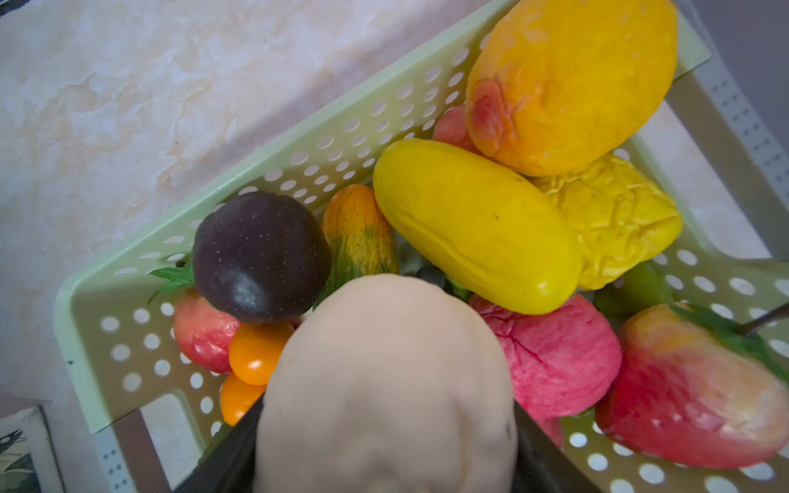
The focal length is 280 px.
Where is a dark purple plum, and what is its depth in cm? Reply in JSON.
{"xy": [260, 256], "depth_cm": 11.2}
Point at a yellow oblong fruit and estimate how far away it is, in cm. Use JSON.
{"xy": [473, 226], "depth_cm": 11.3}
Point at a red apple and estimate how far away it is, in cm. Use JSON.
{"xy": [700, 392], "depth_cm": 10.0}
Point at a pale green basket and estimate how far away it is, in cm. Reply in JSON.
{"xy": [128, 341], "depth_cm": 14.1}
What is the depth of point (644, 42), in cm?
8.9
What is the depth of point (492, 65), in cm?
10.7
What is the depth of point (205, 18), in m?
0.225
